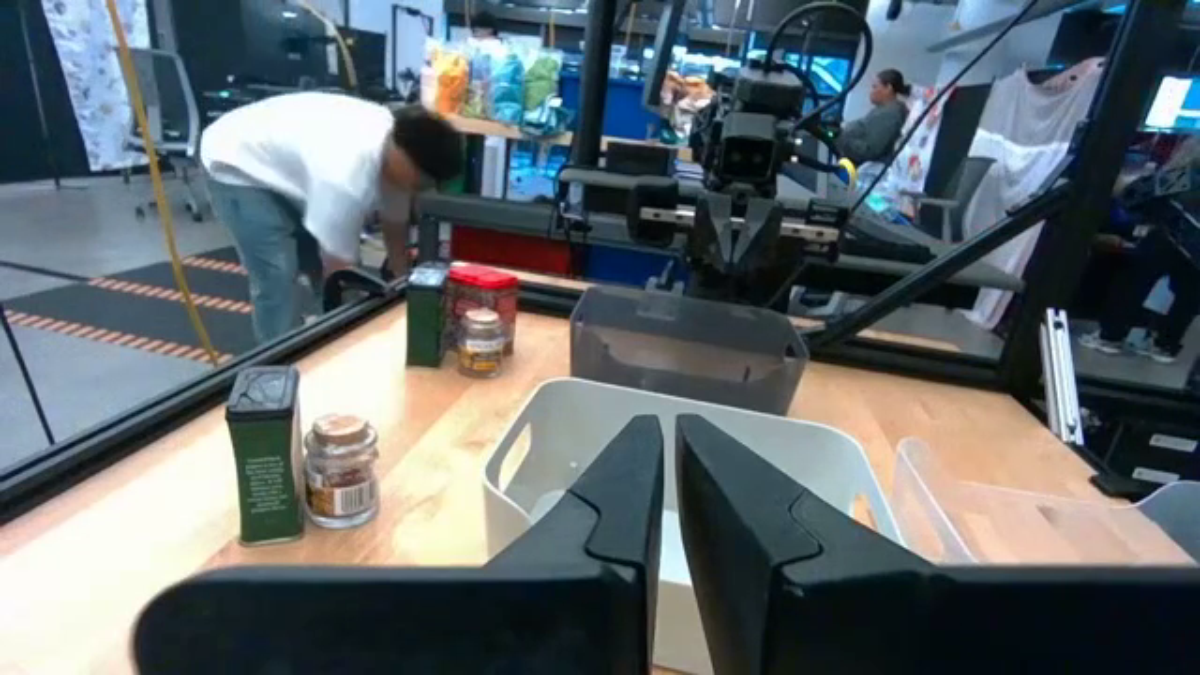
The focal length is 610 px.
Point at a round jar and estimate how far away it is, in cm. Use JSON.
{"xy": [340, 441], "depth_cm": 33.6}
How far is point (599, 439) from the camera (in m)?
0.39
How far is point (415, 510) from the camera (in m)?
0.37
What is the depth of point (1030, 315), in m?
0.68
